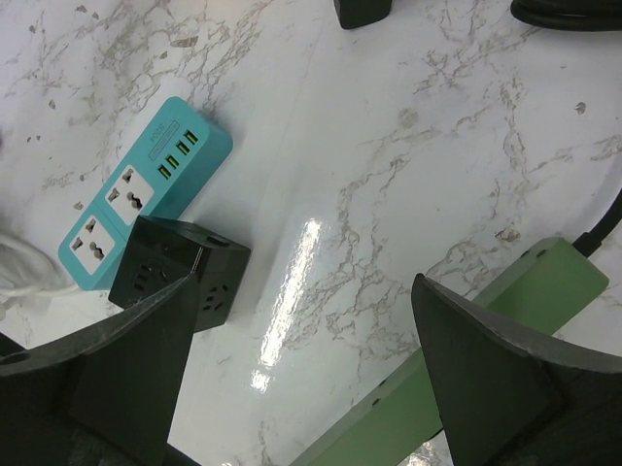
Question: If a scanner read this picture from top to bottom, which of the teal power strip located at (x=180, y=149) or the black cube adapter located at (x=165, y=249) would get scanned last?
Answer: the black cube adapter

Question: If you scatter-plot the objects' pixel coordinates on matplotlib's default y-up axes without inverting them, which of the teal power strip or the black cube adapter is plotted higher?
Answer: the black cube adapter

